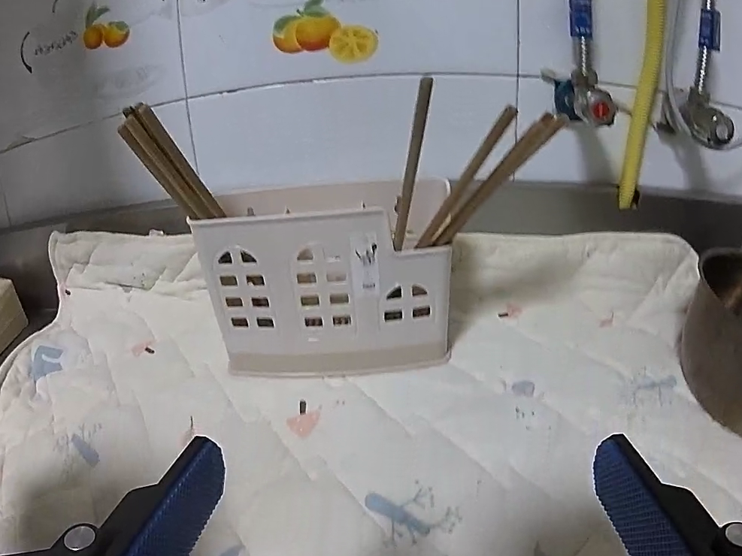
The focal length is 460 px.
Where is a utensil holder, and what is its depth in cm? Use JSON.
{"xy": [313, 290], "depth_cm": 33.9}
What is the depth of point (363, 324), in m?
0.359
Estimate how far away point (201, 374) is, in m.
0.382
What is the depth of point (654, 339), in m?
0.404
